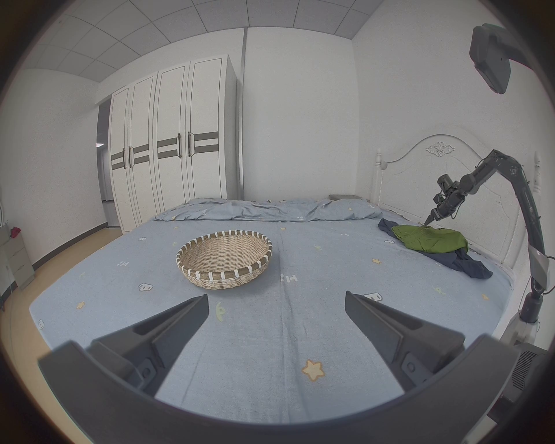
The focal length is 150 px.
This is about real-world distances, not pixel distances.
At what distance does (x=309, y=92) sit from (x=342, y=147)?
0.83 meters

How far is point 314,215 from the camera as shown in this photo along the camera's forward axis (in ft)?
2.98

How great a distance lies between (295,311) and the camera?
29.7 cm

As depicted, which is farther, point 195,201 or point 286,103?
point 286,103

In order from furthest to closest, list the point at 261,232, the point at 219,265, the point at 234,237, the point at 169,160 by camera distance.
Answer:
the point at 169,160 > the point at 261,232 > the point at 234,237 > the point at 219,265

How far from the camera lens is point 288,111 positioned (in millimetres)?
1588

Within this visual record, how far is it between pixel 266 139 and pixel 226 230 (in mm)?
1420

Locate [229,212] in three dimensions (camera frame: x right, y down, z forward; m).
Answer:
(-0.294, -0.061, 0.905)

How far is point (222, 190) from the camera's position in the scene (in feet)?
4.47

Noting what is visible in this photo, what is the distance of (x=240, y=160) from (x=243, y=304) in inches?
68.52

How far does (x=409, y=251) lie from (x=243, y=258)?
2.269 feet

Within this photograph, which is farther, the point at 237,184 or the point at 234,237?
the point at 237,184

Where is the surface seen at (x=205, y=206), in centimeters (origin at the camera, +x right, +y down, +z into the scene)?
(-49.8, -11.0, 98.4)

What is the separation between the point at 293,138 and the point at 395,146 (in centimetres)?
113.7

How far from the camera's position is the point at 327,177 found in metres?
1.87

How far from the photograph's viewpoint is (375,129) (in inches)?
52.02

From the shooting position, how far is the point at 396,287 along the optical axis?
332 mm

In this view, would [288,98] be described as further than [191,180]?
Yes

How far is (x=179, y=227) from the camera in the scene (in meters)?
0.76

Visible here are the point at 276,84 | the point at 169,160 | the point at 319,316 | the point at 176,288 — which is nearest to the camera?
the point at 319,316

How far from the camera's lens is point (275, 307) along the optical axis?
0.31 metres

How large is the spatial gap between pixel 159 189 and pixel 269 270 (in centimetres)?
155.2

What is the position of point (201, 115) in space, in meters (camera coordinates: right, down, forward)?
(-0.700, -0.984, 1.107)
